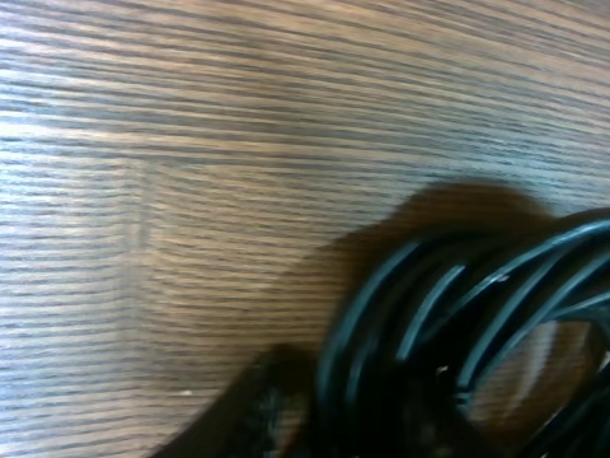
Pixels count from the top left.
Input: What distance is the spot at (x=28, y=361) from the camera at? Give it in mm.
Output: 90 millimetres
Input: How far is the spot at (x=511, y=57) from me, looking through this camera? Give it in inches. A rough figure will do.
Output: 4 inches
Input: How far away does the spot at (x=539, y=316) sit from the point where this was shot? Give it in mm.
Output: 87 millimetres
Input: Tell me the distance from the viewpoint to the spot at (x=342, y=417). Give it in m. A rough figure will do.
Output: 0.09 metres
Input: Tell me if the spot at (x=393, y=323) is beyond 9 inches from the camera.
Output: No
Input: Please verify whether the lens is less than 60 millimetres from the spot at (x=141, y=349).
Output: No
